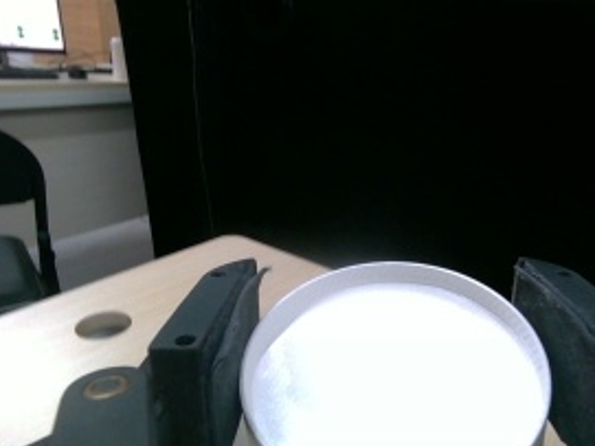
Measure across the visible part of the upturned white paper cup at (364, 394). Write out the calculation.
True size ≈ 5.1 cm
Edge pixels: (240, 394), (549, 394)
Apparent size = 549 - 240 = 309 px
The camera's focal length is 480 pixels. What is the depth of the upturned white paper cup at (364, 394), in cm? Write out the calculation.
Depth = focal length × true size / apparent size = 480 × 5.1 / 309 = 7.9 cm
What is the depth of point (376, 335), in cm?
9.0
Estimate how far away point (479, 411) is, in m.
0.08
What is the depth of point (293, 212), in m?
1.38
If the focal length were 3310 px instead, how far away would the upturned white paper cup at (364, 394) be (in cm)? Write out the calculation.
Depth = focal length × true size / apparent size = 3310 × 5.1 / 309 = 54.6 cm
